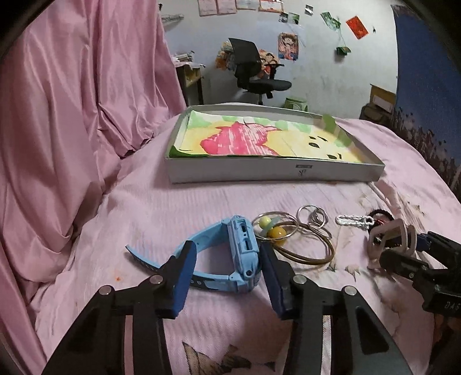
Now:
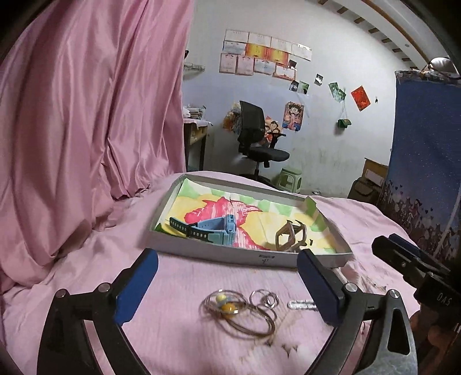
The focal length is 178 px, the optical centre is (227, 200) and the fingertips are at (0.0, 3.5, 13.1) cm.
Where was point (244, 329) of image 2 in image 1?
[302, 258]
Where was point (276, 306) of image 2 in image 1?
[326, 224]
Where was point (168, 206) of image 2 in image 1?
[180, 138]
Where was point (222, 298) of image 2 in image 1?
[267, 222]
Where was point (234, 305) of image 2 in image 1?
[283, 229]
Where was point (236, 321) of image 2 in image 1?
[289, 249]
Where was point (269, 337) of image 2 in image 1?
[330, 261]
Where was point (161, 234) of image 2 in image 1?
[179, 159]
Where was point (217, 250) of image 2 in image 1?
[249, 164]
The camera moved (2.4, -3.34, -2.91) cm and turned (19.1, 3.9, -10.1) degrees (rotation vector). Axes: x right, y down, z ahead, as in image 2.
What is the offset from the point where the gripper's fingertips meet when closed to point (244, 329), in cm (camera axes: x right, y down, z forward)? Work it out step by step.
In image 1: (302, 258)
Lens distortion: noticeable, but triangulation still works here
With the camera's turn undone = (302, 258) rotated by (-19.1, -3.9, 10.1) degrees = (283, 346)
Shift in x = 283 - 244 = 39 px
Pixels from centre = 283 - 227 = 56 px
Depth = (focal length · move right - pixels from centre · move ahead) / shift = (178 · 2.4 - 56 · (-2.91)) / 39 = (427.2 - (-162.96)) / 39 = 590.16 / 39 = 15.1 cm
Right of the camera ≈ 1.8 cm
Down from the camera ≈ 13.6 cm
From the fingertips = (right, down, depth) - fingertips = (1.8, 13.6, 15.1) - (0.0, 3.5, 13.1) = (1.8, 10.1, 2.0) cm
Between the fingers? no
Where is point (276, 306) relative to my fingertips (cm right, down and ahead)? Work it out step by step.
In image 1: (326, 224)
Lens distortion: too large to triangulate
Depth ≈ 18.0 cm
Right of the camera ≈ 5.8 cm
Down from the camera ≈ 12.7 cm
From the fingertips = (right, down, depth) - fingertips = (5.8, 12.7, 18.0) - (0.0, 3.5, 13.1) = (5.8, 9.2, 4.9) cm
Between the fingers? no
